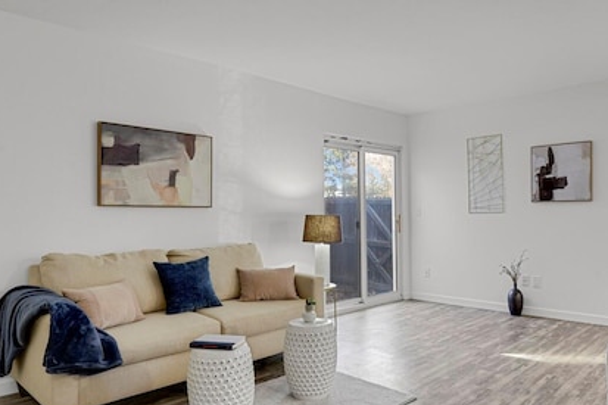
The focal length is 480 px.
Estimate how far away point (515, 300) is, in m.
5.285
